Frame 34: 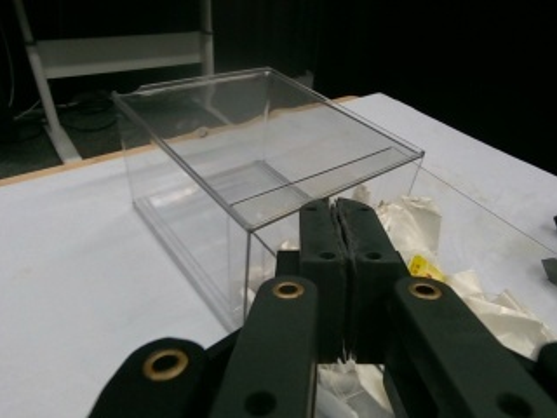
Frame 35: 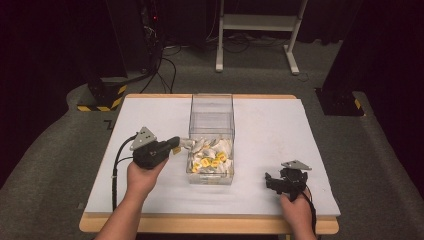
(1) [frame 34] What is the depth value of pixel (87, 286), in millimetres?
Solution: Roughly 288 mm
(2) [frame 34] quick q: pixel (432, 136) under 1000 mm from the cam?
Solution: Yes
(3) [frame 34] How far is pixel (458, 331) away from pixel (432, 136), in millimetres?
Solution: Roughly 541 mm
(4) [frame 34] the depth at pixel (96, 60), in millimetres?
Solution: Roughly 1586 mm
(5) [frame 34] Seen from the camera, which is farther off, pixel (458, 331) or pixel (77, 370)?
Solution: Pixel (77, 370)
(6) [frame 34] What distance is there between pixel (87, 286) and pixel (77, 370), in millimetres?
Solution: Roughly 67 mm
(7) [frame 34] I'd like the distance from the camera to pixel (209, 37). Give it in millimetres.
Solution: Roughly 1781 mm
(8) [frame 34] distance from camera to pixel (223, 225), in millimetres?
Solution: Roughly 211 mm
